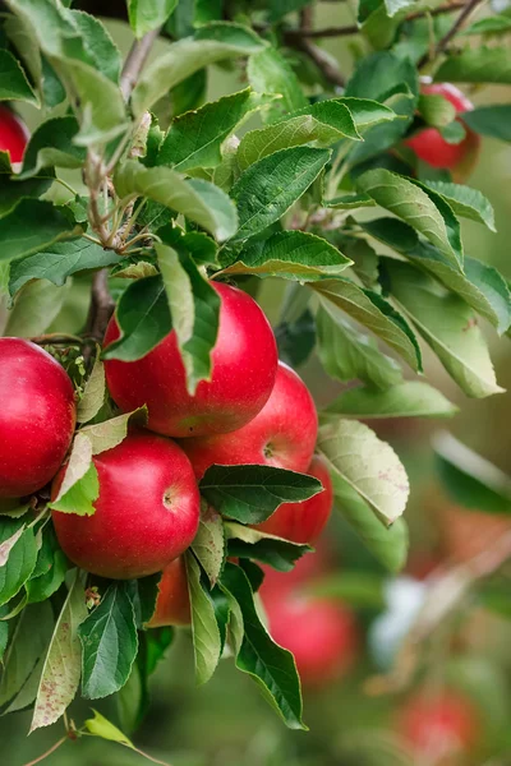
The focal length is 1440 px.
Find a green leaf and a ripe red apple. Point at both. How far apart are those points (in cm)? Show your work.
Green leaf: pixel (263, 653), depth ≈ 65.2 cm
Ripe red apple: pixel (210, 397), depth ≈ 60.0 cm
Offset across the image ≈ 11.9 cm
Depth offset = 65.2 − 60.0 = 5.2 cm
Distance = √(offset across the image² + depth offset²) = √(11.9² + 5.2²) = 13.0 cm
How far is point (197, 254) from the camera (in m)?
0.565
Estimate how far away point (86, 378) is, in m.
0.640
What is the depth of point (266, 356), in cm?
61.2
